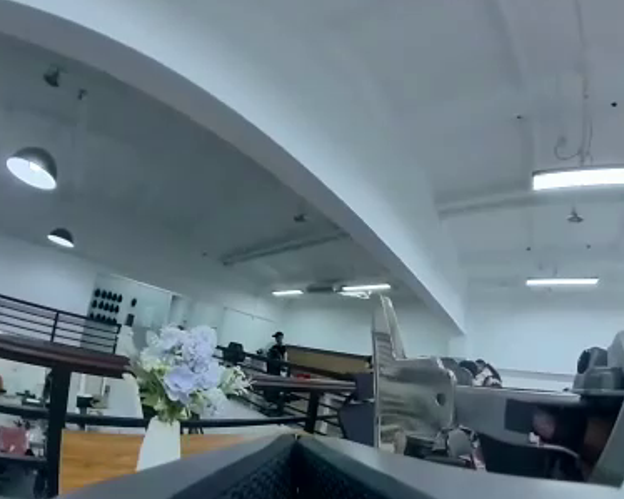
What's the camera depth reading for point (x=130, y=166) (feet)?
Approximately 11.6 ft
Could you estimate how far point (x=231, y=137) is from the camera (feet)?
Approximately 4.2 ft
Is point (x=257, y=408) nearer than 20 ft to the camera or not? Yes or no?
Yes
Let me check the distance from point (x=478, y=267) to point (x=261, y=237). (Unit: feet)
Approximately 14.3 ft
